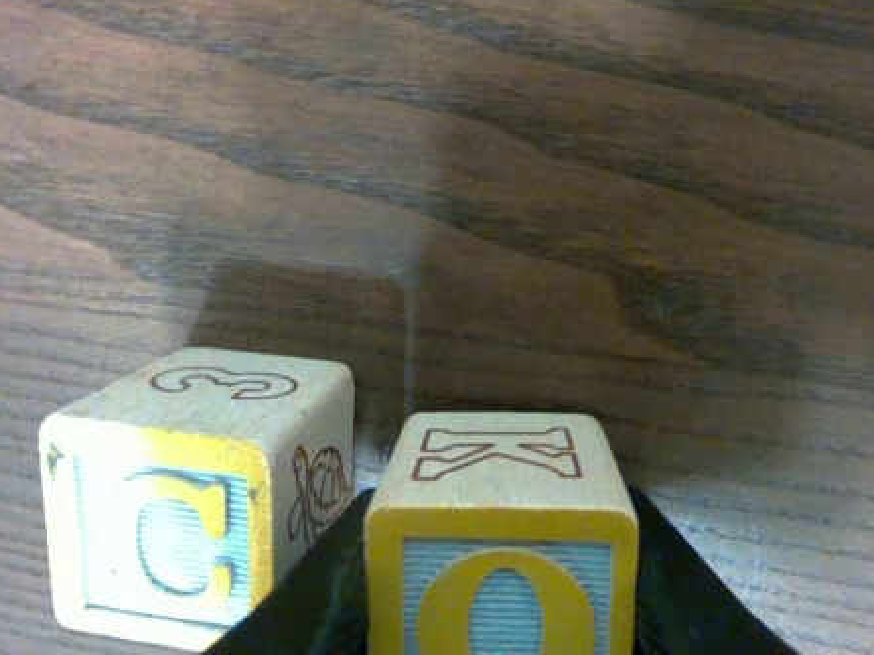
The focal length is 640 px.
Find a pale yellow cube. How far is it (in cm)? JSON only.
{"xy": [504, 535], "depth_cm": 6.8}
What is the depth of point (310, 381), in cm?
9.3
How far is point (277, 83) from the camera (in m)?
0.094
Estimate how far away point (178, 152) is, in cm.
9.8
